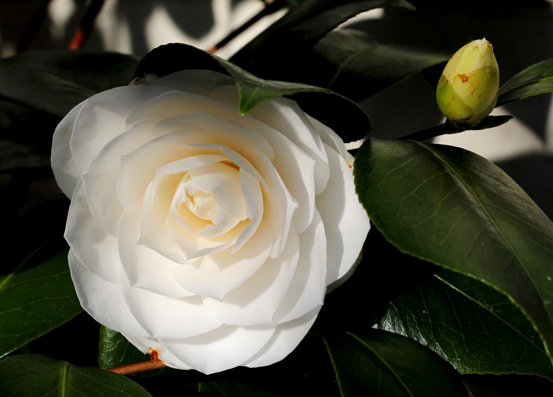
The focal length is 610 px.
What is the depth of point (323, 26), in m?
0.21
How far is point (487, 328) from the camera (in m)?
0.21
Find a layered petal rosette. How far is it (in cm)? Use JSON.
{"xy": [204, 218], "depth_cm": 17.3}
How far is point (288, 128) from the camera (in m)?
0.16
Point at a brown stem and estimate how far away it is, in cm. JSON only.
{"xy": [138, 367], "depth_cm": 20.4}
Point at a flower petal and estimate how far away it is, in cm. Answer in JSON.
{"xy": [341, 218], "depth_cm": 16.5}
